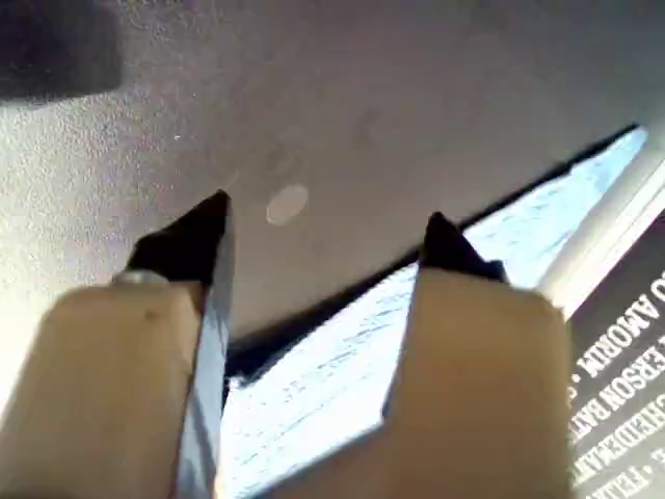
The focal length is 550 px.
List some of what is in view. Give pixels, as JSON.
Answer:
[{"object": "cloth", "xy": [313, 384]}]

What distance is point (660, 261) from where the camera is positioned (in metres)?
0.567
